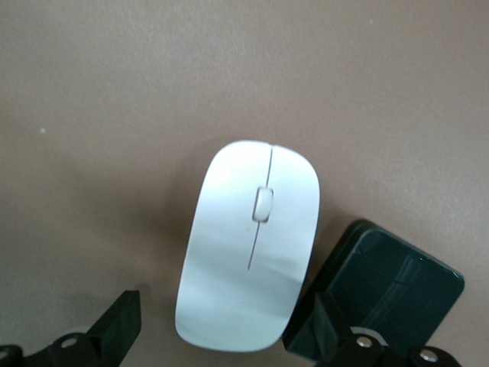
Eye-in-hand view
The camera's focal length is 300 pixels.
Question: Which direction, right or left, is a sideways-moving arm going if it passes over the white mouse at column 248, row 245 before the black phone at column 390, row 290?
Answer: right

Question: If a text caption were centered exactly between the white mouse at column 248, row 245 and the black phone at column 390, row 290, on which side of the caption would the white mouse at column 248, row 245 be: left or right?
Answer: left

